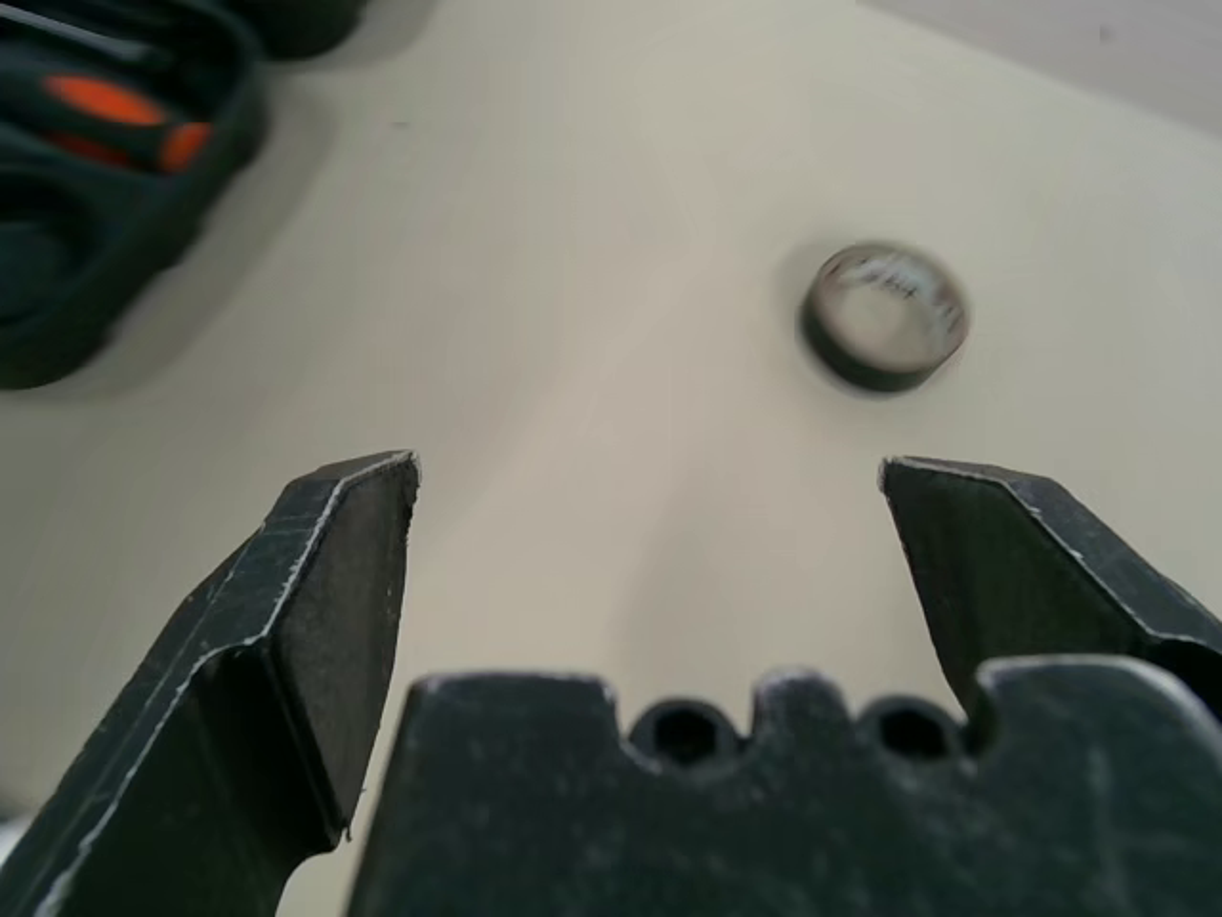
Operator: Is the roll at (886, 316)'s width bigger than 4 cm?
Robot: Yes.
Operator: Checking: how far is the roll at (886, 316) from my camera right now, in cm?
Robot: 25.7 cm.
